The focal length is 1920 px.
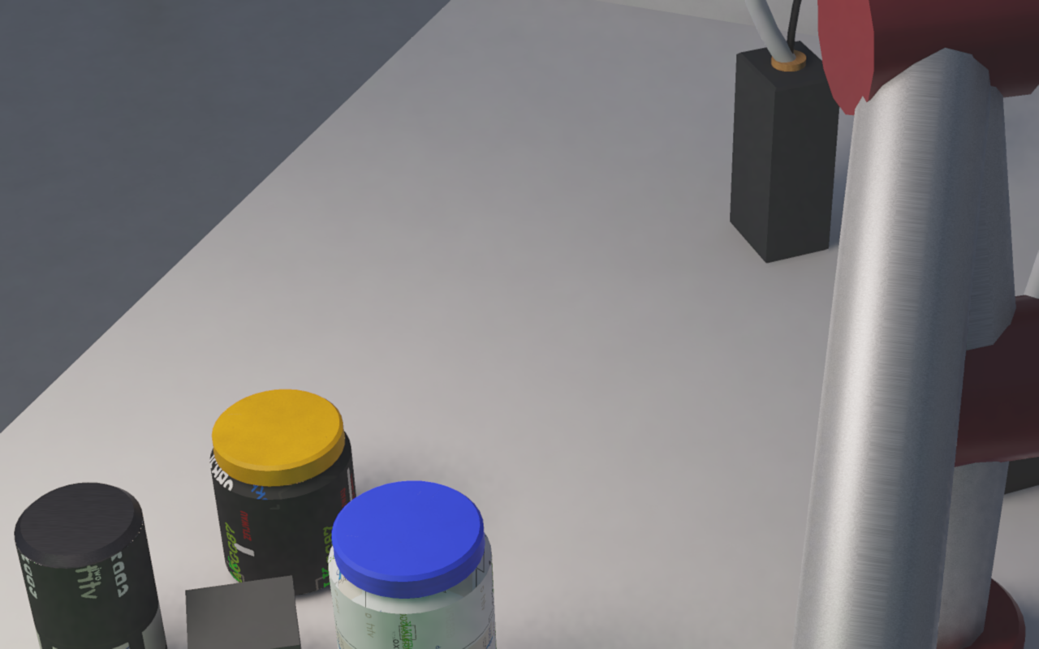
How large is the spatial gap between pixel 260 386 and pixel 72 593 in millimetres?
327

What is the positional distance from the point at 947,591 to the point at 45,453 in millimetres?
582

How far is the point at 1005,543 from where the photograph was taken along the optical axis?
3.738 ft

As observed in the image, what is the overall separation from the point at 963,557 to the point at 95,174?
241.7 centimetres

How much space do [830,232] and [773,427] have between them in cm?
24.2

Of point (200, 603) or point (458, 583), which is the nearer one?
point (458, 583)

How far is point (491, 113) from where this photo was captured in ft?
5.215

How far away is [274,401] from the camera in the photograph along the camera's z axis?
43.72 inches

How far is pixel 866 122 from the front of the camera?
89.3 cm

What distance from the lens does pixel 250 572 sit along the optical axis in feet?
3.633

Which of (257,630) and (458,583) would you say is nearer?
(458,583)

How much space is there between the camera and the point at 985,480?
0.953 metres

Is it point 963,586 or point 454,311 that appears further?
point 454,311

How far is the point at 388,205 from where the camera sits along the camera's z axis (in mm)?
1474

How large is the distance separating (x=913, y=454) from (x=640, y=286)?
0.548m

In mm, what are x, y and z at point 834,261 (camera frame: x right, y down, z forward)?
(228, -46, 1392)

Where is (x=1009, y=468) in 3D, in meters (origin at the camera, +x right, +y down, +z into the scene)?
(0.296, 0.087, 1.161)

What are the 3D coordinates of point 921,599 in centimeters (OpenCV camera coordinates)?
(17.3, 11.9, 82.7)

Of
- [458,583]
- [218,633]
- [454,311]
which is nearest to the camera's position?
[458,583]

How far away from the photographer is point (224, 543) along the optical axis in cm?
111.6

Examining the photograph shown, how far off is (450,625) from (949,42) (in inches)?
14.42

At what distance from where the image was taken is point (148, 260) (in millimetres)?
2960

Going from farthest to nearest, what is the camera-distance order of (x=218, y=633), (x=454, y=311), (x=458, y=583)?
1. (x=454, y=311)
2. (x=218, y=633)
3. (x=458, y=583)
